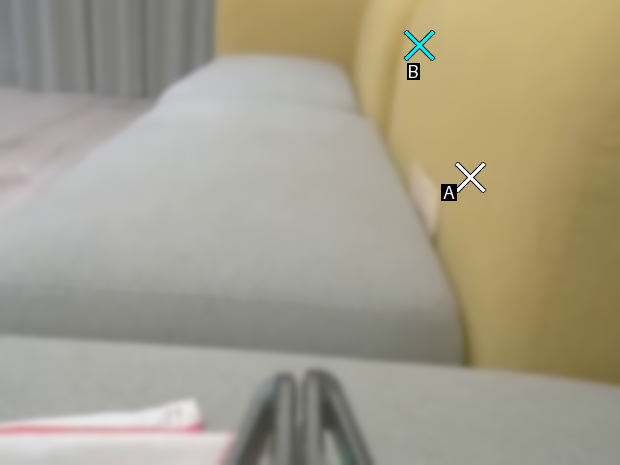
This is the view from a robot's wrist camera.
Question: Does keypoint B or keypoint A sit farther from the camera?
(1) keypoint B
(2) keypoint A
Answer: 1

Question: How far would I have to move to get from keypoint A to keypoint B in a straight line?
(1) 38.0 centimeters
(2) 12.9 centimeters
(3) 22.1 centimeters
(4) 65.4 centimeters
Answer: 4

